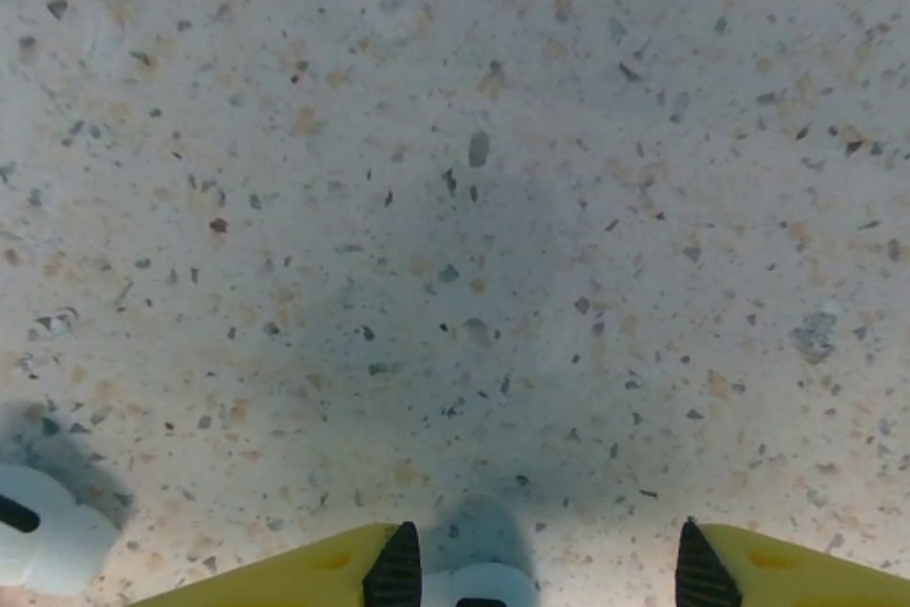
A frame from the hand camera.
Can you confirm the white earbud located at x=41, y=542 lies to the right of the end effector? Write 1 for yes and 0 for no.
0
